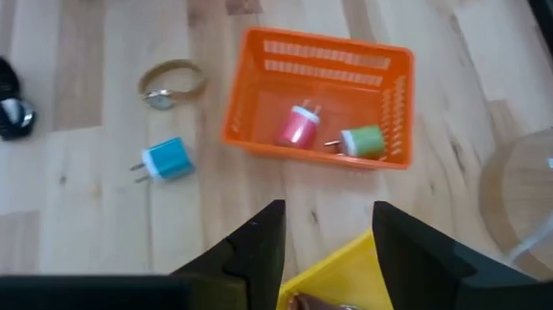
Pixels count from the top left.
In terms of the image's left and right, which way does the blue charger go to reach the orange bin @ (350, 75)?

right

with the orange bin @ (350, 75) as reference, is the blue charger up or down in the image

down

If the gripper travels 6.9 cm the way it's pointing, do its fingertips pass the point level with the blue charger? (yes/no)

no

